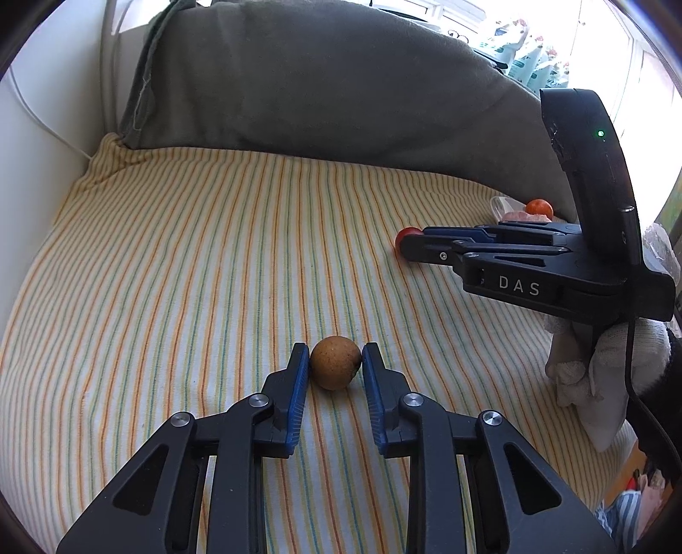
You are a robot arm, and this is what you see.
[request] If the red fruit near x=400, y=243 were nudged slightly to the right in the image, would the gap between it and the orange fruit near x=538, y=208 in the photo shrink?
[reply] yes
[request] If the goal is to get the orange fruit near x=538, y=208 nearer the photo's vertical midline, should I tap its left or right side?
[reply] right
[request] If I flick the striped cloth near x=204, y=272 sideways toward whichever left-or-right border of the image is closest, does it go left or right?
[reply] left
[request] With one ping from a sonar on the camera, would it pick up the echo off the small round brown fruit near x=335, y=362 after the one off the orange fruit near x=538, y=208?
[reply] no
